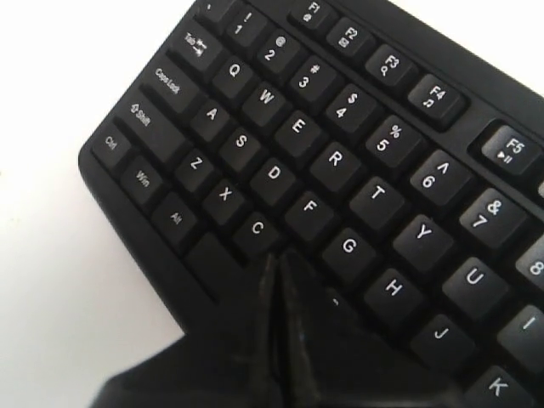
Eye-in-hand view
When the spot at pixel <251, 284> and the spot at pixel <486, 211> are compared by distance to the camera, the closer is the spot at pixel <251, 284>.
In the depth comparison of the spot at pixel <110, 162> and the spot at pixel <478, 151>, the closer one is the spot at pixel <478, 151>.
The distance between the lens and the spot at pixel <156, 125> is 7.1 inches.
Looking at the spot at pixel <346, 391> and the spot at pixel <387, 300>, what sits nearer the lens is the spot at pixel <346, 391>.
